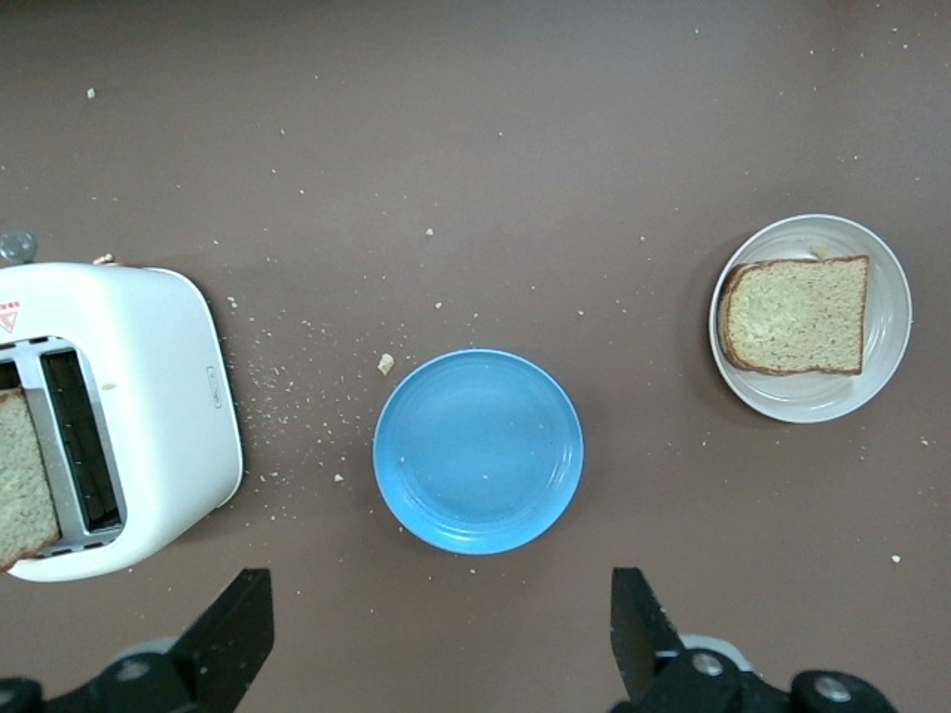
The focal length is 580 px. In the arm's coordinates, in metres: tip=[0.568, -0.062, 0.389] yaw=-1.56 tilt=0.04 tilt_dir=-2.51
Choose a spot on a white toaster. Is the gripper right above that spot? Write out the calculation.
White toaster: pixel (110, 345)
Spot straight below the gripper: (460, 379)
Error right in the image ≈ -0.233 m
Error up in the image ≈ 0.051 m
Image right, in the arm's axes = (cos(yaw), sin(yaw)) = (cos(-1.56), sin(-1.56)) = (0.011, -1.000)
Image up, in the arm's axes = (-sin(yaw), cos(yaw)) = (1.000, 0.011)
Move = error right × image right + error up × image up = -0.233 × (0.011, -1.000) + 0.051 × (1.000, 0.011) = (0.048, 0.234) m
New position = tip + move = (0.568, -0.062) + (0.048, 0.234) = (0.616, 0.172) m
Distance to move = √(0.048² + 0.234²) = 0.239 m
Lined up (within 0.02 m)? 0.239 ≥ 0.02, so no
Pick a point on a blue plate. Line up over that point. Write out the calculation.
Blue plate: pixel (477, 444)
Spot straight below the gripper: (460, 379)
Error right in the image ≈ 0.015 m
Error up in the image ≈ -0.065 m
Image right, in the arm's axes = (cos(yaw), sin(yaw)) = (cos(-1.56), sin(-1.56)) = (0.011, -1.000)
Image up, in the arm's axes = (-sin(yaw), cos(yaw)) = (1.000, 0.011)
Move = error right × image right + error up × image up = 0.015 × (0.011, -1.000) + (-0.065) × (1.000, 0.011) = (-0.065, -0.016) m
New position = tip + move = (0.568, -0.062) + (-0.065, -0.016) = (0.503, -0.078) m
Distance to move = √((-0.065)² + (-0.016)²) = 0.067 m
Lined up already (within 0.02 m)? 0.067 ≥ 0.02, so no
